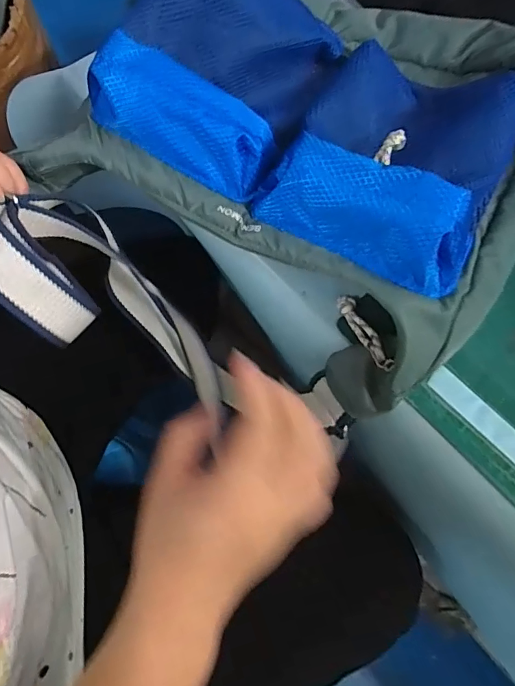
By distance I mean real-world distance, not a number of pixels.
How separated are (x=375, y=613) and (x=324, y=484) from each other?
0.257 meters

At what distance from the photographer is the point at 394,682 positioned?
1.050 meters

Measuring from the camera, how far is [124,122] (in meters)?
0.284

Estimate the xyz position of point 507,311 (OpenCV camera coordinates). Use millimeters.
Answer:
(177, -31, 367)

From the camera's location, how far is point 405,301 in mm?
287

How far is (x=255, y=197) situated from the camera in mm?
310

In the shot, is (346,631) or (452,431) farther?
(346,631)

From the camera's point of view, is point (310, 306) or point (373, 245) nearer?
point (373, 245)

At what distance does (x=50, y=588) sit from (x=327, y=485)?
0.737ft

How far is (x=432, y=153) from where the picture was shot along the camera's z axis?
0.302m

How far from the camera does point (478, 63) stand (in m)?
0.349

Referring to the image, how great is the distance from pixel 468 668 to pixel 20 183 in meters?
1.136

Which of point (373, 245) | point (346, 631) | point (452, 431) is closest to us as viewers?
point (373, 245)

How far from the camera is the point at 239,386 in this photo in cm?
26.4

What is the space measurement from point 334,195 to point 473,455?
19.1 cm

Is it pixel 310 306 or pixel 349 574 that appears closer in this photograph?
pixel 310 306

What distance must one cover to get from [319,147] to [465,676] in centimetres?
107.1

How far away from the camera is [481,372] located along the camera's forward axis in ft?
1.141

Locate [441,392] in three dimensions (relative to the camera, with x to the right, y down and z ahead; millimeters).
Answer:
(119, 26, 339)

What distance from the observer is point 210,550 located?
24.1 centimetres

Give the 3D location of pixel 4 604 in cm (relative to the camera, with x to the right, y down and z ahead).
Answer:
(-16.7, 16.4, 29.8)

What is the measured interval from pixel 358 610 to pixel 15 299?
410 millimetres

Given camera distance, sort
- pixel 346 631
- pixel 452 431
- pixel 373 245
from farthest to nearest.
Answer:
pixel 346 631 > pixel 452 431 > pixel 373 245
